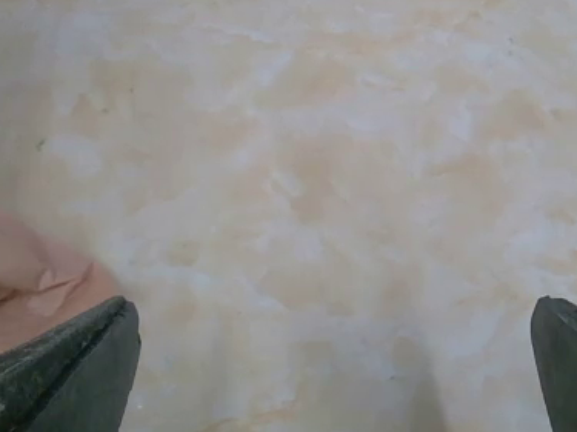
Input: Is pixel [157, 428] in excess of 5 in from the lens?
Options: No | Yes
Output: Yes
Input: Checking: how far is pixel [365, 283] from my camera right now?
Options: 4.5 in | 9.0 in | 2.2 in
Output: 9.0 in
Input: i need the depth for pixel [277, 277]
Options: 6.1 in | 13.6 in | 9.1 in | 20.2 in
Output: 9.1 in
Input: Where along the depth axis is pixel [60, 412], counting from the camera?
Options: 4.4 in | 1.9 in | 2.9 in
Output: 4.4 in
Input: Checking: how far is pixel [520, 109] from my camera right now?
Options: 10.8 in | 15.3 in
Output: 10.8 in
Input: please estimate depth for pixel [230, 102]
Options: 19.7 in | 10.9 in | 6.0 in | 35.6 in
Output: 10.9 in
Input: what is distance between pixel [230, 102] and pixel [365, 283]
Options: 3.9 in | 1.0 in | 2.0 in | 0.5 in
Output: 3.9 in
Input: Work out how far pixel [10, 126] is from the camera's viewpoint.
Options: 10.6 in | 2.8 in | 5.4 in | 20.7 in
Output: 10.6 in
